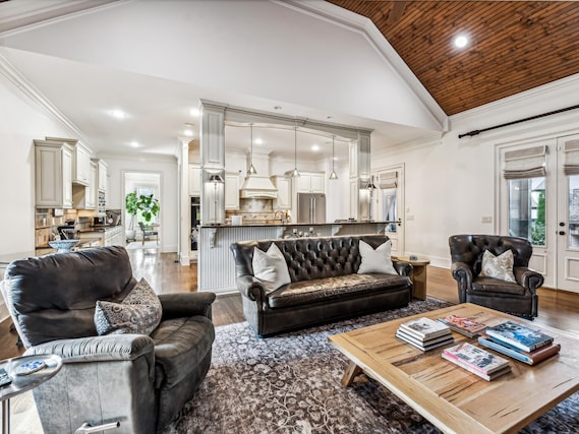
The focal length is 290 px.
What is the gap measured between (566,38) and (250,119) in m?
4.54

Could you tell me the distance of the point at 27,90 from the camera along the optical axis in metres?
3.98

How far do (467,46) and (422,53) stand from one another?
72 centimetres

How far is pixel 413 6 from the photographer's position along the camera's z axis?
4.25 metres

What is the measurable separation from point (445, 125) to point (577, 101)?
209cm

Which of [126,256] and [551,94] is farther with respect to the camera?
[551,94]

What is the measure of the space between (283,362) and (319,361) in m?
0.29

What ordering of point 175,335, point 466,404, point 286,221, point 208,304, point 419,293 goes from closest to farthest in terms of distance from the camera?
point 466,404 → point 175,335 → point 208,304 → point 419,293 → point 286,221

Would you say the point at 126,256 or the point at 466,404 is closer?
the point at 466,404

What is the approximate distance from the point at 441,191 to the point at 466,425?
5775mm

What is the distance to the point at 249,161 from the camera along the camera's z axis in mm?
7666

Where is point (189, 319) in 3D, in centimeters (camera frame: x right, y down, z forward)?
(-71, 74, 213)

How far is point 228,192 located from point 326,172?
10.6 ft

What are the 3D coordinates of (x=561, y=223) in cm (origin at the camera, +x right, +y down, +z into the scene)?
(419, 9, 433)

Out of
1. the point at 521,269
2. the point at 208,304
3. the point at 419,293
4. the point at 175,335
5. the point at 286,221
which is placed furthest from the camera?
the point at 286,221

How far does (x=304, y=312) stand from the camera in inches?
117

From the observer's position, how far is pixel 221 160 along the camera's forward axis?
465 cm

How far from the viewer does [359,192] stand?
19.4 ft

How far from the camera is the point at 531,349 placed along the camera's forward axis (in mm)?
1646

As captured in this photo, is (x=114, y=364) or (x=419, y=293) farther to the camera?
(x=419, y=293)

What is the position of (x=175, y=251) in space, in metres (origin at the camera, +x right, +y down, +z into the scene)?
(-3.43, 1.05, 8.98)

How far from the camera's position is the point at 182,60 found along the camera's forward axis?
3.75m

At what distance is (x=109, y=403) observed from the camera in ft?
4.84
